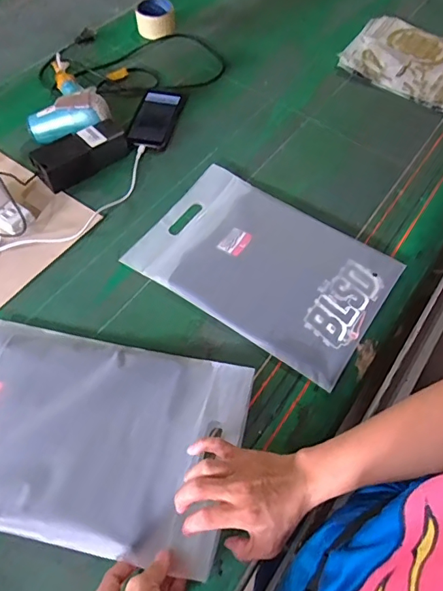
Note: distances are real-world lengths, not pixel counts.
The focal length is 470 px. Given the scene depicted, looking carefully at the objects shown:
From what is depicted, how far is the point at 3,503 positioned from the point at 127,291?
0.30 m

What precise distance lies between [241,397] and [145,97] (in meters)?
0.63

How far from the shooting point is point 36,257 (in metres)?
0.73

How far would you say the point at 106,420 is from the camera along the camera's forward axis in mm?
579

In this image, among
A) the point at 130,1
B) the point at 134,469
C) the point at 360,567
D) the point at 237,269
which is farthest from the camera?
the point at 130,1

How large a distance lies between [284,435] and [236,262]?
26.2cm

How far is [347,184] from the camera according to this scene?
2.642 ft

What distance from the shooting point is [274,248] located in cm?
72.8

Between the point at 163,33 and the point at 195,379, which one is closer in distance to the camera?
the point at 195,379

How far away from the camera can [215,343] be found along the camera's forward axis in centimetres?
65.8

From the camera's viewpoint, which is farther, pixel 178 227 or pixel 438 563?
pixel 178 227

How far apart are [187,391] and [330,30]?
3.288ft

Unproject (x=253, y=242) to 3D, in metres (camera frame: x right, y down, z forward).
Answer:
(0.052, -0.083, 0.727)

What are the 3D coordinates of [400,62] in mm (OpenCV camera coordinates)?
(387, -503, 977)

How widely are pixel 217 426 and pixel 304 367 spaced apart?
0.468 feet

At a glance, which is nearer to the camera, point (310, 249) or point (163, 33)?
point (310, 249)

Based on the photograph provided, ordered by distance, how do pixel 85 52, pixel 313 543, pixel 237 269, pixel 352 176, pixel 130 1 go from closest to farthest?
pixel 313 543
pixel 237 269
pixel 352 176
pixel 85 52
pixel 130 1

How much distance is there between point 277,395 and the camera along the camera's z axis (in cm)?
62.6

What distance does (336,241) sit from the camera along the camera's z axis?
0.73 meters

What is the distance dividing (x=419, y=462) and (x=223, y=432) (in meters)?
0.23

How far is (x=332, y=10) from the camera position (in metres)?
1.16

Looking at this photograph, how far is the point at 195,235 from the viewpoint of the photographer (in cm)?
74.2

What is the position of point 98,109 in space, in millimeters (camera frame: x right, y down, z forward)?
(-210, -322, 816)
